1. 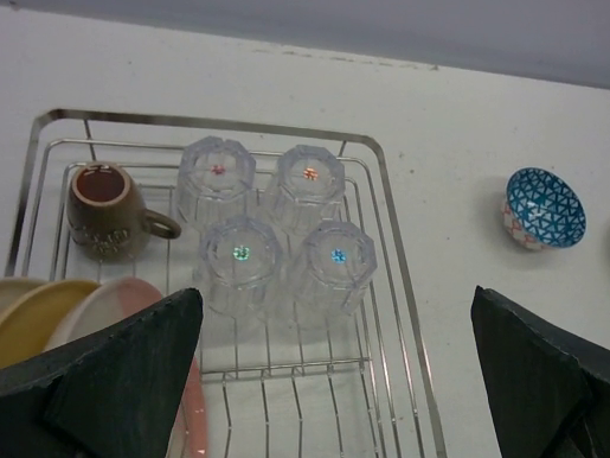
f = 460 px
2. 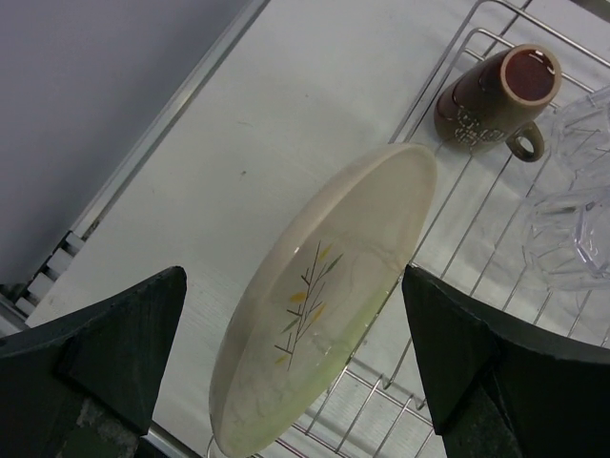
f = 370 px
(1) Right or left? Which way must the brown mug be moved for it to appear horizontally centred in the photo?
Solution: left
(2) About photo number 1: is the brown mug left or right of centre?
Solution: left
